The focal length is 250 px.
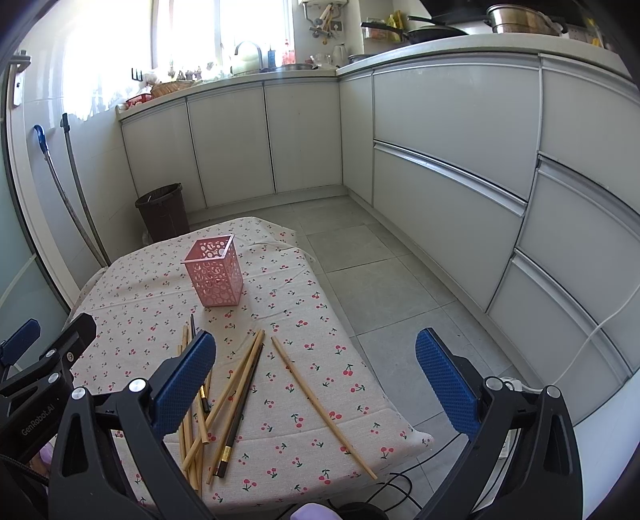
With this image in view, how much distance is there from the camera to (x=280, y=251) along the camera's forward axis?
544mm

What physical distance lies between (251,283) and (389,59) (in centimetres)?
84.3

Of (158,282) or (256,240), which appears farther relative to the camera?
(256,240)

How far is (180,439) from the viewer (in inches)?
8.23

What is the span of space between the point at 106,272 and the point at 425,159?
103.2cm

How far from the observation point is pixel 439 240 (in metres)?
0.713

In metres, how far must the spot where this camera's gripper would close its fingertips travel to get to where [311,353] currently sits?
0.213

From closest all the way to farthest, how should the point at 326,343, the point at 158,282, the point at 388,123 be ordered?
1. the point at 326,343
2. the point at 158,282
3. the point at 388,123

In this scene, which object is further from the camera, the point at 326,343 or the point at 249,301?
the point at 249,301

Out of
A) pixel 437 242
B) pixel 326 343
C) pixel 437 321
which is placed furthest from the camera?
pixel 437 242

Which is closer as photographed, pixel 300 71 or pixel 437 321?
pixel 437 321

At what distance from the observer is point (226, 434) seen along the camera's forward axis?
0.734 feet

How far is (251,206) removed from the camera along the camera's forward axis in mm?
1368

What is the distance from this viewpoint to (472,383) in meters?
0.065

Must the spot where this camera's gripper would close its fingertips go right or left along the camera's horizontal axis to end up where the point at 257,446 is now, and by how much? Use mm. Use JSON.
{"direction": "left", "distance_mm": 67}

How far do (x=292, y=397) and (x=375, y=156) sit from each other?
98.1cm

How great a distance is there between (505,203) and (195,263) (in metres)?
0.634

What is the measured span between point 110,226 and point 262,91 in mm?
976

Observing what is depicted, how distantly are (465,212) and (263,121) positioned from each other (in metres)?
1.047

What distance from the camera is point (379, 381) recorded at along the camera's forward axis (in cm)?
53.8

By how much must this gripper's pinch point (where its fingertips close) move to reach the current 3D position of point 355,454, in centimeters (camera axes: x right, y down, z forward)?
(4.2, 16.5, 7.2)

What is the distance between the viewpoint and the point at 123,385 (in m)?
0.264

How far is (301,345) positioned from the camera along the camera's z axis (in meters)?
0.337

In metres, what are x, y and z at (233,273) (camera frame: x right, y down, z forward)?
(-0.137, 0.015, 0.396)

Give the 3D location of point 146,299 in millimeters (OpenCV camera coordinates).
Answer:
(-357, 74, 430)

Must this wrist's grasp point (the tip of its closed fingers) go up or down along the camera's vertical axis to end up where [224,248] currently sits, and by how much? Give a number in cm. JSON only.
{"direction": "up", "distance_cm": 6.5}

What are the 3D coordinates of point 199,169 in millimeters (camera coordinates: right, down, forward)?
(-619, -505, 1146)
